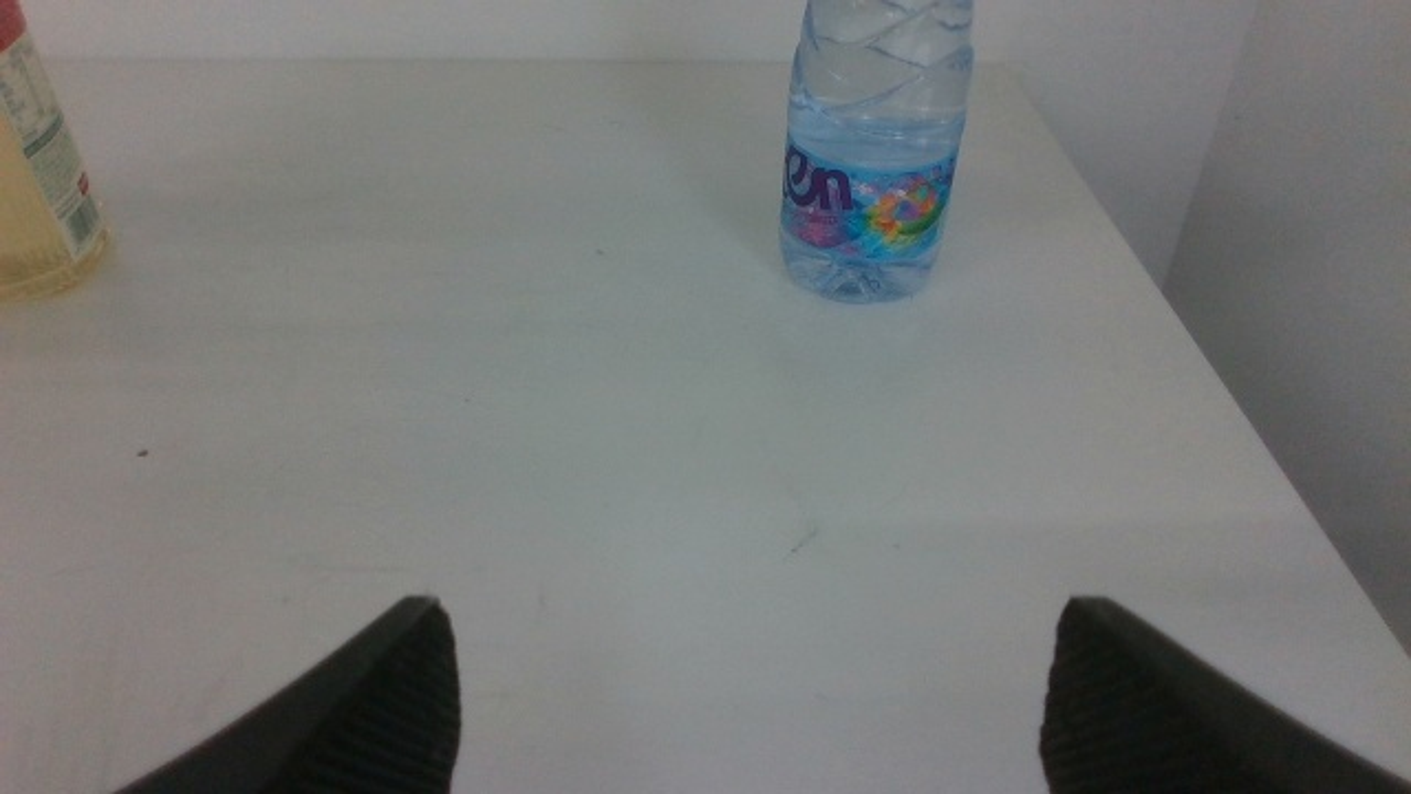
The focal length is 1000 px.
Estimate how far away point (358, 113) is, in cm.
53.0
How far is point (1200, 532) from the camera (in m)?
0.306
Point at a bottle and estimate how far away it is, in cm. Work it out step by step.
Position in the image: (885, 56)
Edges: (788, 141), (955, 154)
Span in the image = sqrt((955 - 788)^2 + (154 - 141)^2) = 168 px
Physical span: about 6.0 cm
Depth = focal length * physical span / span in the image = 1000 * 6.0 / 168 = 35.7 cm
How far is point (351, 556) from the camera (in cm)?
29.4
